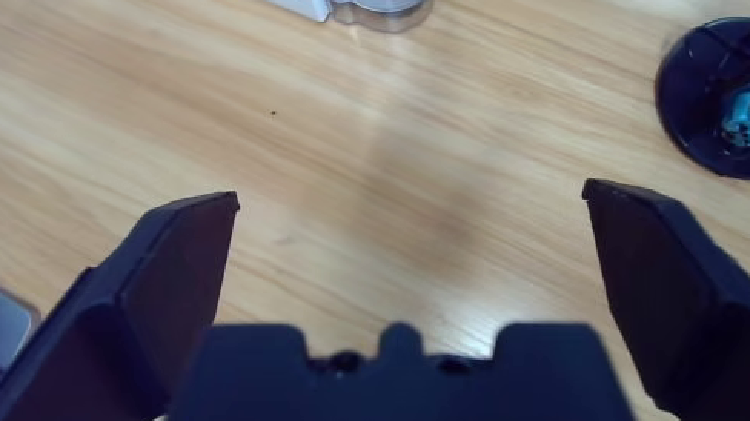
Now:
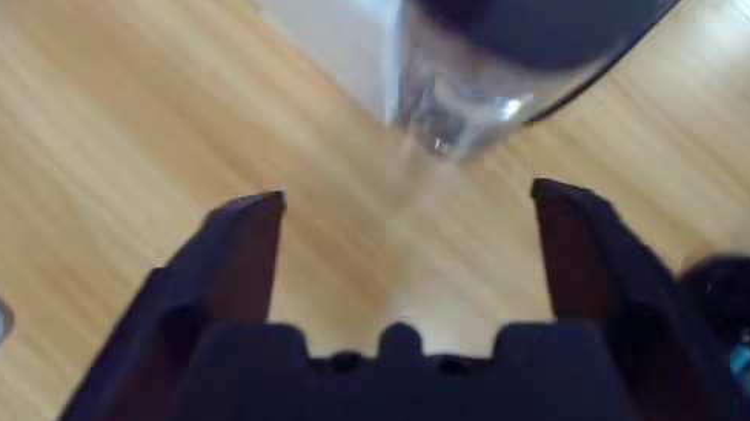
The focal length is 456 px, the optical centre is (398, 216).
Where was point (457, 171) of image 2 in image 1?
[405, 41]
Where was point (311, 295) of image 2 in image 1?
[304, 200]
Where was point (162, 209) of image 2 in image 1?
[144, 168]
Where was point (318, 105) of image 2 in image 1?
[258, 27]
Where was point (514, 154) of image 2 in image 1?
[457, 6]
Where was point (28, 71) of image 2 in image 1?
out of view
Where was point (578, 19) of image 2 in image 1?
out of view
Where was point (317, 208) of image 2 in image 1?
[285, 119]
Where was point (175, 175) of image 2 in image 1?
[147, 134]
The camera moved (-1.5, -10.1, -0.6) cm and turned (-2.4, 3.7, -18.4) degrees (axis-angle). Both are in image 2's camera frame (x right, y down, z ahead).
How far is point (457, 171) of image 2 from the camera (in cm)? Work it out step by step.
Same point in image 1: (405, 41)
Lens distortion: small
With the camera's turn undone = (405, 41) rotated by (2.4, -3.7, 18.4) degrees = (435, 26)
Parallax in y = 26 − 171 = -145 px
Pixels from centre = 26 − 216 = -190 px
Depth = (focal length × move down − pixels from centre × move ahead) / parallax = (456 × (-10.1) − (-190) × (-0.6)) / (-145) = (-4605.6 − 114) / (-145) = -4719.6 / (-145) = 32.5 cm
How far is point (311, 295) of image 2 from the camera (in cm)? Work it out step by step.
Same point in image 1: (304, 200)
Lens distortion: small
With the camera's turn undone = (304, 200) rotated by (2.4, -3.7, 18.4) degrees = (286, 147)
Parallax in y = 147 − 295 = -148 px
Pixels from centre = 147 − 216 = -69 px
Depth = (focal length × move down − pixels from centre × move ahead) / parallax = (456 × (-10.1) − (-69) × (-0.6)) / (-148) = (-4605.6 − 41.4) / (-148) = -4647 / (-148) = 31.4 cm
